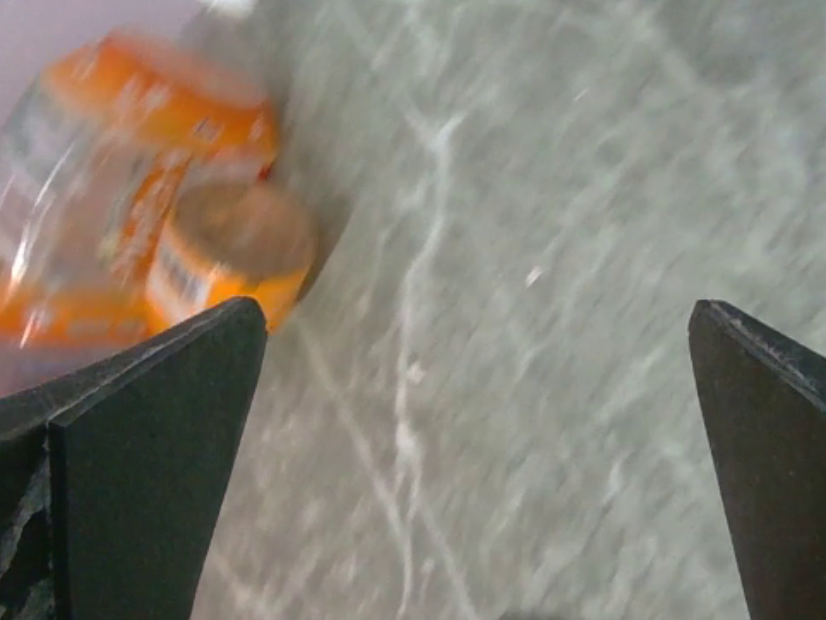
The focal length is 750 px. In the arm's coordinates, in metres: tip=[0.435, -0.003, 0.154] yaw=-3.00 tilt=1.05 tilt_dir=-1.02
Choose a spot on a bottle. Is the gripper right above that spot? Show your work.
Bottle: at (136, 115)
Going straight down, the gripper lands at: (720, 291)
Error right in the picture ≈ -0.217 m
Error up in the picture ≈ 0.072 m
Picture right, in the arm's axes = (cos(yaw), sin(yaw)) = (cos(-3.00), sin(-3.00)) = (-0.990, -0.141)
Picture up, in the arm's axes = (-sin(yaw), cos(yaw)) = (0.141, -0.990)
Move = error right × picture right + error up × picture up = -0.217 × (-0.990, -0.141) + 0.072 × (0.141, -0.990) = (0.225, -0.041) m
New position = tip + move = (0.435, -0.003) + (0.225, -0.041) = (0.660, -0.044) m
Distance to move = √(0.225² + (-0.041)²) = 0.229 m
Lined up (within 0.02 m)? 0.229 ≥ 0.02, so no
